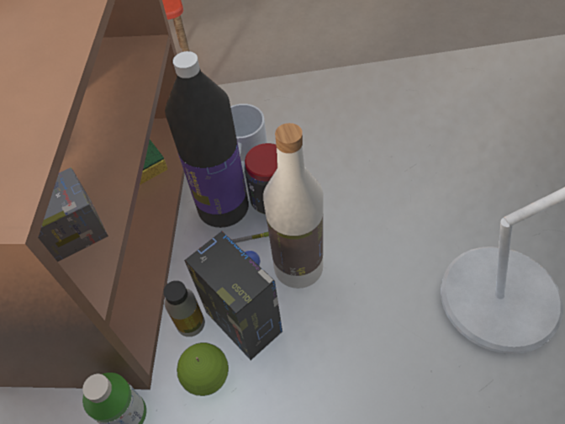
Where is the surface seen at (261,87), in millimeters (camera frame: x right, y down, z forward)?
(-43, -246, 1079)

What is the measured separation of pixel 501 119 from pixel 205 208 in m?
0.554

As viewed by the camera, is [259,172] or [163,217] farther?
[163,217]

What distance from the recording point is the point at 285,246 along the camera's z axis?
729mm

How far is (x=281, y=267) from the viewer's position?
0.791 metres

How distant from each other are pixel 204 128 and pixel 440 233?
409 millimetres

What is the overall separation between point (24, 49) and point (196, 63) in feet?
0.629

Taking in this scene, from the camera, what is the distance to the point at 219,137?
0.731 meters

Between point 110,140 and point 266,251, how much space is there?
0.958ft

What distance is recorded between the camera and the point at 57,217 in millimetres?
592

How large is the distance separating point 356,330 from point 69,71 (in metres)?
0.505

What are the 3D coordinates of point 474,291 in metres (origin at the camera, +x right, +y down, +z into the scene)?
(0.272, 0.113, 0.788)

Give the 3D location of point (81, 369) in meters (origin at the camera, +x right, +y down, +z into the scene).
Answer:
(-0.257, 0.201, 0.689)

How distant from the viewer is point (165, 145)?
0.987m

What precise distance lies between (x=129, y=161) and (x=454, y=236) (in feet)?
1.650

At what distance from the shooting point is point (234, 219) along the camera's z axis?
88.9cm

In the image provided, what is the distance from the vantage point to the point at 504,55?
42.79 inches

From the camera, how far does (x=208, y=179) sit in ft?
2.593

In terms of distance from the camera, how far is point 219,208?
33.49 inches
